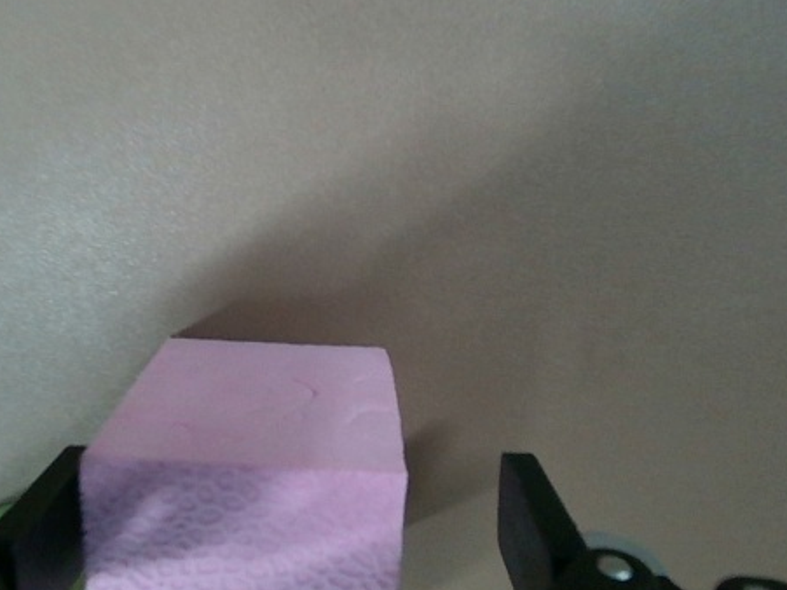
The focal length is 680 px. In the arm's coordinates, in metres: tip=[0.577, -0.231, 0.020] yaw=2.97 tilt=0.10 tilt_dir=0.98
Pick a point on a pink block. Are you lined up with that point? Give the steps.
Pink block: pixel (243, 480)
Spot straight below the gripper: (301, 486)
Error right in the picture: about -0.006 m
Error up in the picture: about 0.024 m
Picture right, in the arm's axes = (cos(yaw), sin(yaw)) = (cos(2.97), sin(2.97)) = (-0.985, 0.171)
Picture up, in the arm's axes = (-sin(yaw), cos(yaw)) = (-0.171, -0.985)
Move = error right * picture right + error up * picture up = -0.006 * (-0.985, 0.171) + 0.024 * (-0.171, -0.985) = (0.002, -0.025) m
New position = tip + move = (0.577, -0.231) + (0.002, -0.025) = (0.579, -0.256) m
Distance to move = sqrt(0.002^2 + (-0.025)^2) = 0.025 m
Lined up (within 0.02 m)? 0.025 >= 0.02, so no
